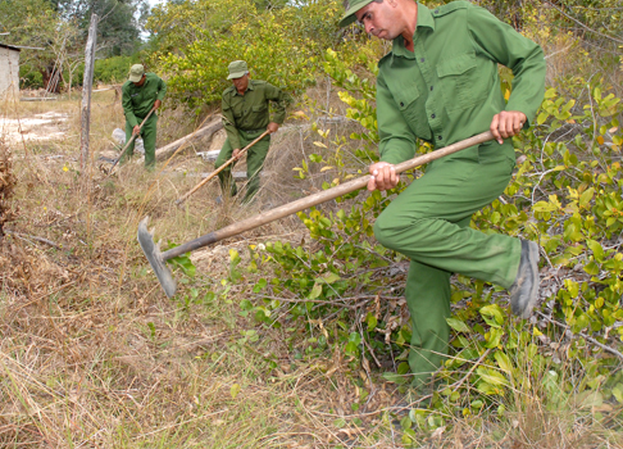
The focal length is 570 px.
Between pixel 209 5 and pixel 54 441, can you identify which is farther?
pixel 209 5

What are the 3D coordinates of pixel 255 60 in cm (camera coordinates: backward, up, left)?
(-895, 259, 88)

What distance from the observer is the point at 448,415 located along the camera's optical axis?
8.32ft

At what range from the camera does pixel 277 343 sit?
11.0ft

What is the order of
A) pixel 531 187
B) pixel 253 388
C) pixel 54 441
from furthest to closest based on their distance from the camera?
pixel 531 187 > pixel 253 388 > pixel 54 441

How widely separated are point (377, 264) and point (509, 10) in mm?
6281

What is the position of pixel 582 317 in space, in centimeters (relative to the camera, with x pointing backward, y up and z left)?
(-244, -40, -116)

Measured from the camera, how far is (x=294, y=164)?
24.1 feet

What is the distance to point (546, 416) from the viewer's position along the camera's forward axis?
2.33 metres

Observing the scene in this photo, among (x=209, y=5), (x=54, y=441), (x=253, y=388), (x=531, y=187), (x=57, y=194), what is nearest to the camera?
(x=54, y=441)

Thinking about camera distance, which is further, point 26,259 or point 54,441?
point 26,259

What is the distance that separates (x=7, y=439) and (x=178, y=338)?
1.12m

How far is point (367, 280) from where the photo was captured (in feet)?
10.7

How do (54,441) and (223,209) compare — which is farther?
(223,209)

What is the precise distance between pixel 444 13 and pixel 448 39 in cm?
15

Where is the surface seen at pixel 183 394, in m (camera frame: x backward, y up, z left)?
(-2.70, -0.80, 0.60)

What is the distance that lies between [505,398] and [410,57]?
1.68 metres

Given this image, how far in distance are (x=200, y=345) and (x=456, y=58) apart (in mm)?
2102

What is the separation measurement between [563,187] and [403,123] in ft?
3.66

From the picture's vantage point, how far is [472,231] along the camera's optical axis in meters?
2.60

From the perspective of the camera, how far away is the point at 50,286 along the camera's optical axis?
3.62 metres

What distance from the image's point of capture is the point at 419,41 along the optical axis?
2765 millimetres

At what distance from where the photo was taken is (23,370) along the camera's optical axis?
8.76ft
